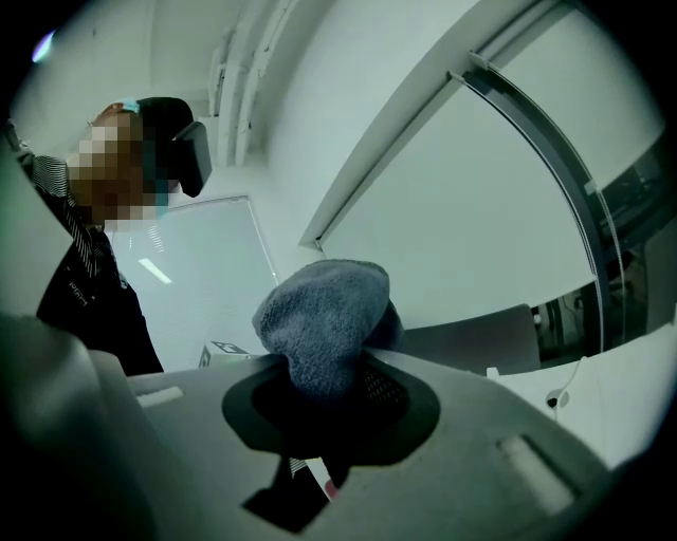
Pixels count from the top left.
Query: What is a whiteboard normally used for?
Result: Writing and drawing with markers
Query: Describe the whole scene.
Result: A wide, fisheye view shows a pale room with a grey-blue fuzzy item held near the centre by a dark gripper. A person in dark clothes with a pixelated face stands on the left, near a glossy white board. Large pale panels and a dark-framed glass area are on the right, above a white surface.
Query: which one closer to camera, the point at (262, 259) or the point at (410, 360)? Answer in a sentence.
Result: That would be the point at (410, 360).
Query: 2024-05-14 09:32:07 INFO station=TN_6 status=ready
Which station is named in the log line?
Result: The log line names station TN_6.
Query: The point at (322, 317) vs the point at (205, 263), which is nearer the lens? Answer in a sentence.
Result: The point at (322, 317) is nearer the lens.
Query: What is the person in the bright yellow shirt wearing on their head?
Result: The person's clothing is dark, not bright yellow; they have dark headgear.
